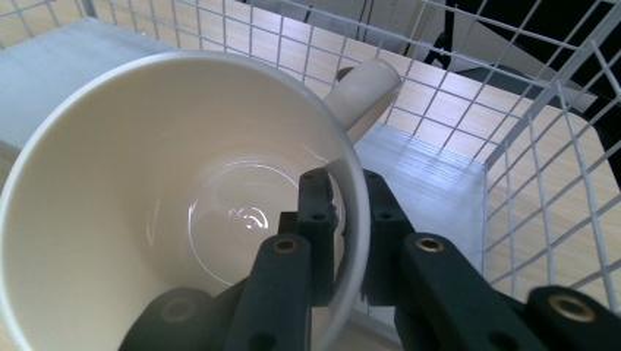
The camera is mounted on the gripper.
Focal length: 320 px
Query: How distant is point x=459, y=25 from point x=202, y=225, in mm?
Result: ~1305mm
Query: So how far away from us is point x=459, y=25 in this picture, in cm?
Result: ~116.6cm
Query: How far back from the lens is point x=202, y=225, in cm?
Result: ~16.6cm
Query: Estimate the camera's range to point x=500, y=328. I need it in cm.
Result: ~4.7cm
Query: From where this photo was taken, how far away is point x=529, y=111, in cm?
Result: ~21.8cm
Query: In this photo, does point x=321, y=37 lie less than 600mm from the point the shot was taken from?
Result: Yep
